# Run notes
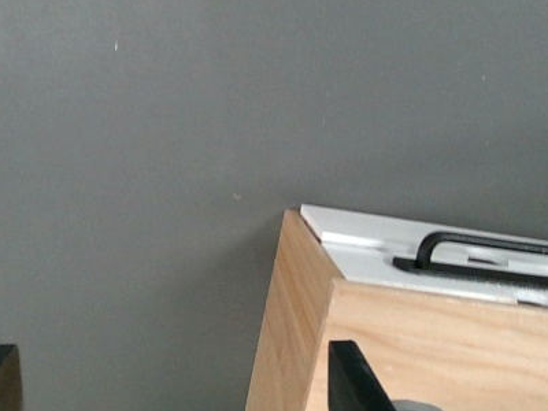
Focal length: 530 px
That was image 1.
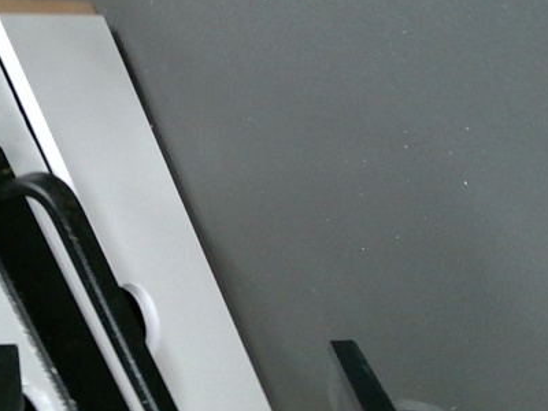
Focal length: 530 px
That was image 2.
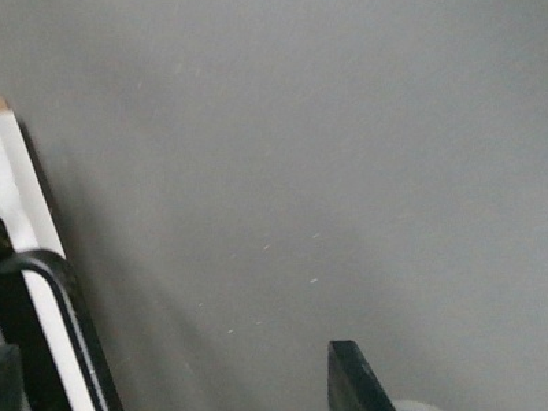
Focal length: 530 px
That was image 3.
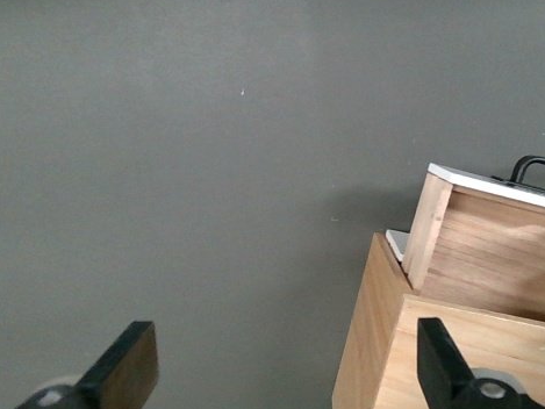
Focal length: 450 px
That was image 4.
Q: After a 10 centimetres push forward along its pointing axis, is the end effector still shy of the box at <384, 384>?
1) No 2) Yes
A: 2
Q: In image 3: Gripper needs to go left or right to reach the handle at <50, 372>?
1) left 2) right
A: 1
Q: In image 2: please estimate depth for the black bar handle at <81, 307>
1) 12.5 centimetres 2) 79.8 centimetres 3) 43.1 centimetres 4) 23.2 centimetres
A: 4
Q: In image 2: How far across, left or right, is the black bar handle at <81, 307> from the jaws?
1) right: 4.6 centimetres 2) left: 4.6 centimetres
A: 2
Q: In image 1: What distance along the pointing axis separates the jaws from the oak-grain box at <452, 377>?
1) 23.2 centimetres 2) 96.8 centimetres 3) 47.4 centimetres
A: 1
